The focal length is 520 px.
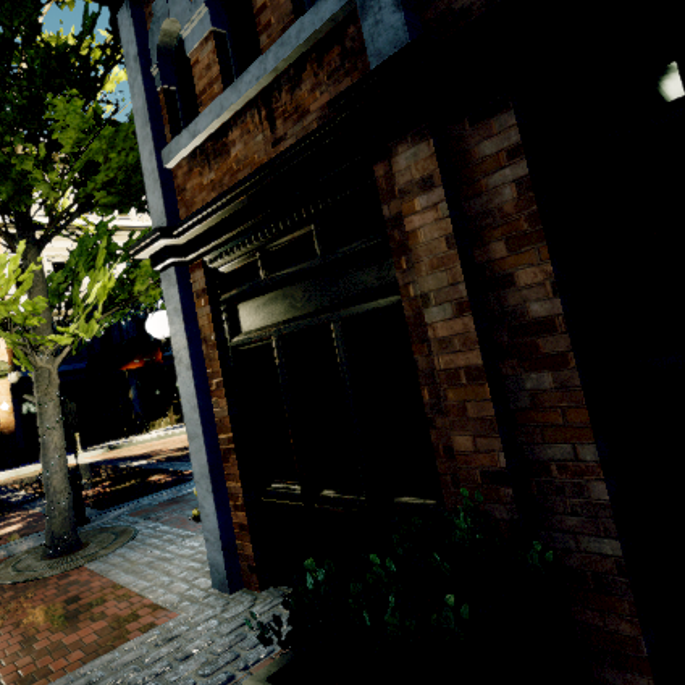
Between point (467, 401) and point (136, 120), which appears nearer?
point (467, 401)

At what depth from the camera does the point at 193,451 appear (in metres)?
4.98

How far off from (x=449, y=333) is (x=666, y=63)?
1.54 meters

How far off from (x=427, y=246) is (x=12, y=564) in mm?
7289

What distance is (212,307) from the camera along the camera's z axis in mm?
4790

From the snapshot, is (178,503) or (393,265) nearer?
(393,265)

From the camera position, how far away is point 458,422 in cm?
286

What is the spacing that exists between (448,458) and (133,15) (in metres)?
5.15

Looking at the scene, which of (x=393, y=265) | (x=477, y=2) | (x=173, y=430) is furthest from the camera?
(x=173, y=430)

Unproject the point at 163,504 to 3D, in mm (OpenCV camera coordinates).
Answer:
(-3076, 2767, 8934)

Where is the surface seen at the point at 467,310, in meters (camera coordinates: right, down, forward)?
(0.65, -0.17, 2.73)

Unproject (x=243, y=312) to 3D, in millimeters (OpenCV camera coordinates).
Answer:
(-927, -286, 4753)

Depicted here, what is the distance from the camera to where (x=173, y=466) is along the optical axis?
13719 mm

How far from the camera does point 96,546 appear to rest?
705 centimetres

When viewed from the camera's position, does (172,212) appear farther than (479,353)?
Yes

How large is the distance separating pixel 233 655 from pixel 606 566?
2.62 meters

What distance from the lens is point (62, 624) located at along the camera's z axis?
4877 millimetres

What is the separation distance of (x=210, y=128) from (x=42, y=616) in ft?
16.3

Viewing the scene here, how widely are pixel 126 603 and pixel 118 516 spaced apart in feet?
12.9

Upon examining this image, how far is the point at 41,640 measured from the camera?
4.62 meters

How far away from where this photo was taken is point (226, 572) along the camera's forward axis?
4803 millimetres

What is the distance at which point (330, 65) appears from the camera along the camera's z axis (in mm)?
3359

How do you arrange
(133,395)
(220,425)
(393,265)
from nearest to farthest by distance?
(393,265), (220,425), (133,395)
